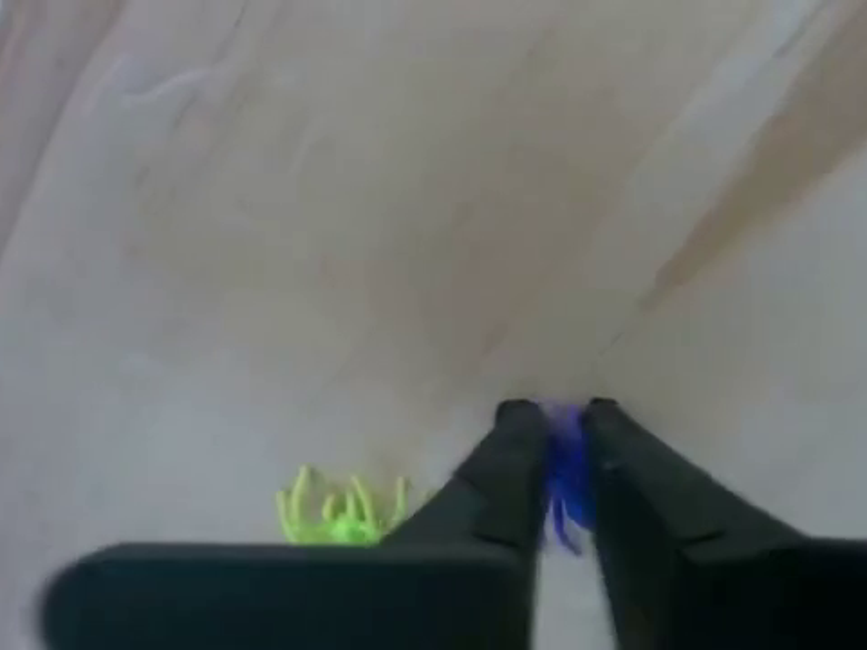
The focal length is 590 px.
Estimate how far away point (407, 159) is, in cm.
8.2
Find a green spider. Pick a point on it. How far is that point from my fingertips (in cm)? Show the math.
Where the fingertips would meet: at (567, 432), depth ≈ 11.0 cm
Green spider: at (347, 526), depth ≈ 10.6 cm
Forward = object depth - fingertip depth = 10.6 - 11.0 = -0.4 cm
Right of the fingertips ≈ -4.0 cm
Down from the fingertips ≈ 1.7 cm
Total distance = sqrt(forward^2 + right^2 + down^2) = sqrt((-0.4)^2 + (-4.0)^2 + 1.7^2) = 4.4 cm
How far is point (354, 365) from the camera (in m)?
0.095
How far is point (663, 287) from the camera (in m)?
0.089
